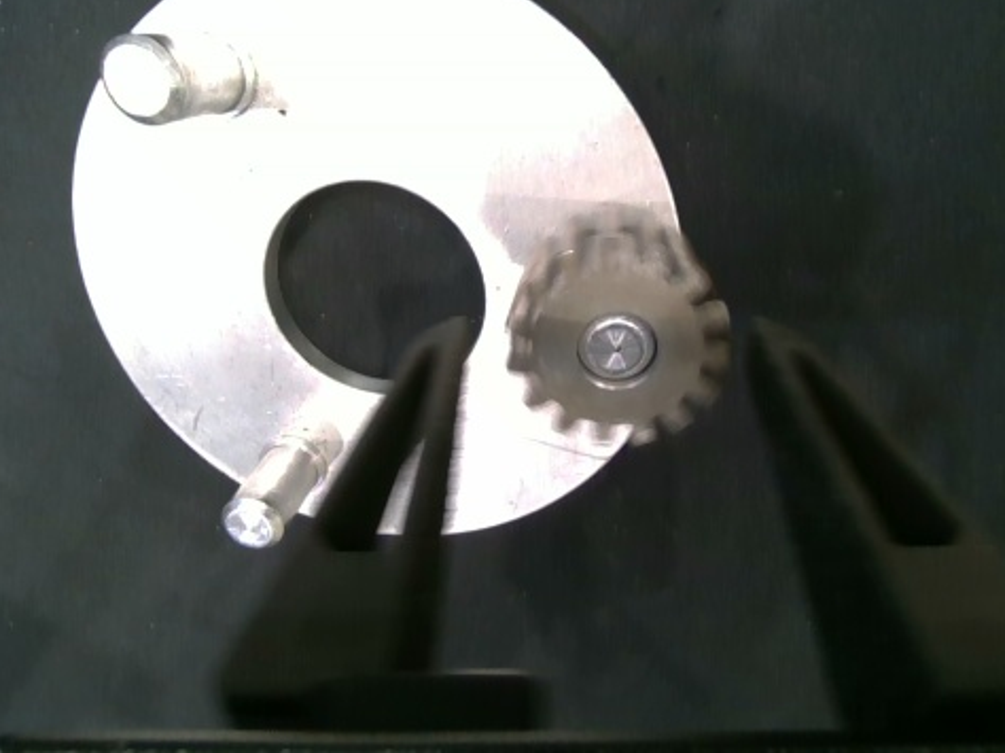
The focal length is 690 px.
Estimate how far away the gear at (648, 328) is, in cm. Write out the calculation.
True size ≈ 3.7 cm
Edges: (513, 301), (728, 344)
Apparent size = √((728 - 513)² + (344 - 301)²) = 219 px
Depth = focal length × true size / apparent size = 690 × 3.7 / 219 = 11.7 cm
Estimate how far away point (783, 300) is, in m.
0.156
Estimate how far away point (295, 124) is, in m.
0.140
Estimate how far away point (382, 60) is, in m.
0.132
